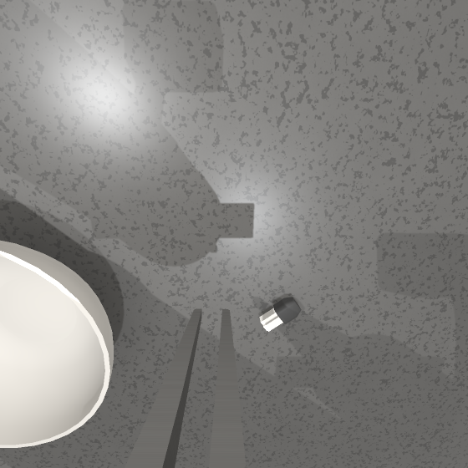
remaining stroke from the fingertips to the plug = 5.2 centimetres
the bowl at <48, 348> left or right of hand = Left
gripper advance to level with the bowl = 5.1 centimetres
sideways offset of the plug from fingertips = Right by 4.8 centimetres
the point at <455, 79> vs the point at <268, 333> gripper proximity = The point at <268, 333>
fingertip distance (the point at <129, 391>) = 16.2 centimetres
